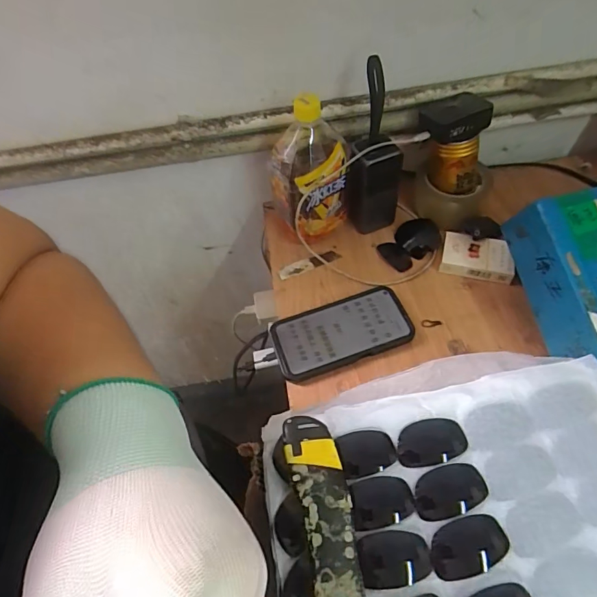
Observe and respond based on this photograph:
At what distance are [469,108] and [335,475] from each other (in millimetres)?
482

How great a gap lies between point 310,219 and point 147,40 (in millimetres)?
286

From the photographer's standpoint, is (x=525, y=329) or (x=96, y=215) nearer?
(x=525, y=329)

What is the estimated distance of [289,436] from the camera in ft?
1.128

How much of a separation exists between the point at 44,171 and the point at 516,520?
63.8cm

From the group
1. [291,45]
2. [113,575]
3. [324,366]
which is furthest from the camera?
[291,45]

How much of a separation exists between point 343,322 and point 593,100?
49.3 cm

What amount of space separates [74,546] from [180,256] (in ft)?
2.263

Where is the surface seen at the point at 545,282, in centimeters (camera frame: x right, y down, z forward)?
(26.2, -1.8, 46.8)

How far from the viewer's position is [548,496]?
32.9cm

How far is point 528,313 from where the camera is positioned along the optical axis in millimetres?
552

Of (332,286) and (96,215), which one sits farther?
(96,215)

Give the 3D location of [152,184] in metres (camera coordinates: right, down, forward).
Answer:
(-0.209, -0.165, 0.625)

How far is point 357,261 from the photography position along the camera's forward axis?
0.614 metres

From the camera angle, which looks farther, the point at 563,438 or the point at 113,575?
the point at 563,438

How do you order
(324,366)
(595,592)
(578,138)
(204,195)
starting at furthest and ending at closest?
(578,138) → (204,195) → (324,366) → (595,592)

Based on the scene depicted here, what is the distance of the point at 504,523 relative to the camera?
12.78 inches

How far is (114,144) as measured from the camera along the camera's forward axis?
0.560 meters

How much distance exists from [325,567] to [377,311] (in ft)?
1.010

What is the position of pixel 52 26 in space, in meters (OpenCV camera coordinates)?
(-0.287, -0.318, 0.499)

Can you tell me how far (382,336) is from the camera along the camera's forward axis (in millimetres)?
525

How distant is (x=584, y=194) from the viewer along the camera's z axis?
457 mm

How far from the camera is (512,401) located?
366 millimetres
